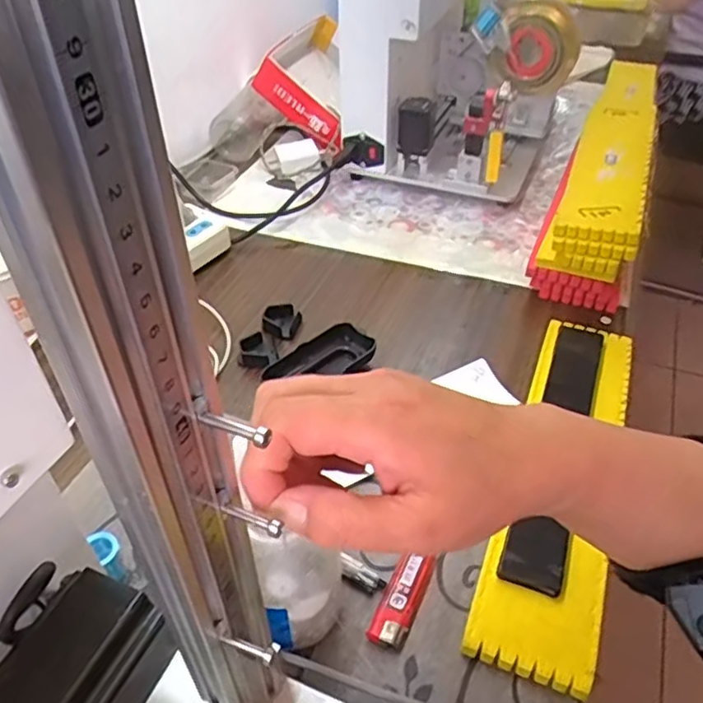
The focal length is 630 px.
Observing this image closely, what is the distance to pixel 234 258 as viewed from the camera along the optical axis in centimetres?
75.7

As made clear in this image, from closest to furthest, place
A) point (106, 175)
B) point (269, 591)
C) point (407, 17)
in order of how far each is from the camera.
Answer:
1. point (106, 175)
2. point (269, 591)
3. point (407, 17)

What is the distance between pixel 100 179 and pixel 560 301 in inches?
24.08

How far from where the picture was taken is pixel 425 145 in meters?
0.818

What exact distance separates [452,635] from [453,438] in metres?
0.236

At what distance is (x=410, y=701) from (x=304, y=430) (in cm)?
23.8

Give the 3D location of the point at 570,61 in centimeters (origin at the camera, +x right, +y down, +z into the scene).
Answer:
(29.6, -39.1, 85.5)

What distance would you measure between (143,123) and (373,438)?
138 millimetres

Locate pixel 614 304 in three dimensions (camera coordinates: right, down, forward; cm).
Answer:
(27.7, -4.9, 66.7)

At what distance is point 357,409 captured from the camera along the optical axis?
0.794 feet

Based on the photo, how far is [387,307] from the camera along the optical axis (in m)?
0.677

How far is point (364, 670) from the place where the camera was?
0.401 meters

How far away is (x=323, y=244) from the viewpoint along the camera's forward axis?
78.0 centimetres

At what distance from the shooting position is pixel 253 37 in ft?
3.293

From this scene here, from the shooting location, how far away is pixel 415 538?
23.9 centimetres

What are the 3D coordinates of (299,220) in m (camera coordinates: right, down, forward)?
(-0.067, -0.168, 0.809)

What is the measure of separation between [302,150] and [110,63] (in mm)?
806

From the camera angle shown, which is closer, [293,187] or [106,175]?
[106,175]

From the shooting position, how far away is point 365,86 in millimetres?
801

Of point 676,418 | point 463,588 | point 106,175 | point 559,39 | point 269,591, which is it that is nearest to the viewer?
point 106,175

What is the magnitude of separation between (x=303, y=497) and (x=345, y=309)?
17.52 inches

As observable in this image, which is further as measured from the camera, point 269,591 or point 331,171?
point 331,171

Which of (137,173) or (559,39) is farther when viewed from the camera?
(559,39)
